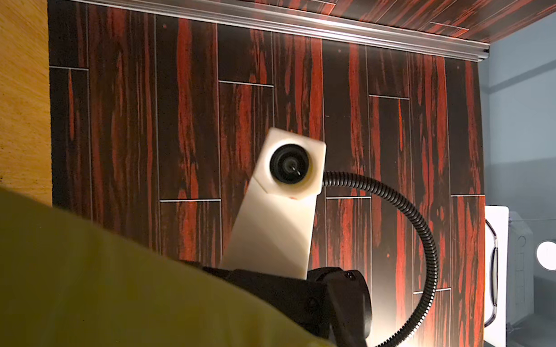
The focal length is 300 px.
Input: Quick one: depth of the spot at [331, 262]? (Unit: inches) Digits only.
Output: 26.3
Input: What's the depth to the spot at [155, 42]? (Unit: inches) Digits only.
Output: 25.7
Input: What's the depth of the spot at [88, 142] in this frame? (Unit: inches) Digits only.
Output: 24.5
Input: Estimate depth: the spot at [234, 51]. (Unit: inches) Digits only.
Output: 26.5
